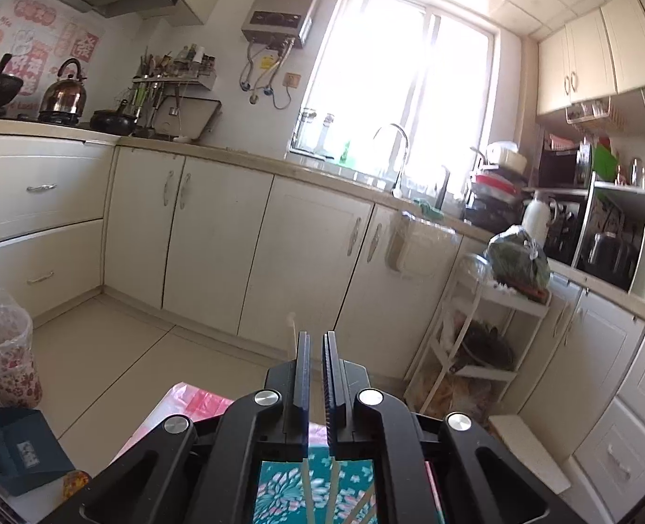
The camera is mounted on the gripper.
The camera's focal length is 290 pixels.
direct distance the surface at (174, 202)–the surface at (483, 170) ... 1435 mm.
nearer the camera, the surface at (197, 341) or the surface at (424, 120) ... The surface at (197, 341).
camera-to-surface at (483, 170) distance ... 1245 mm.
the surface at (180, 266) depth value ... 1093 mm.
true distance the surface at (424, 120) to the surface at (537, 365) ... 1410 mm.
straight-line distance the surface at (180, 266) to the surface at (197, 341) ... 331 mm.
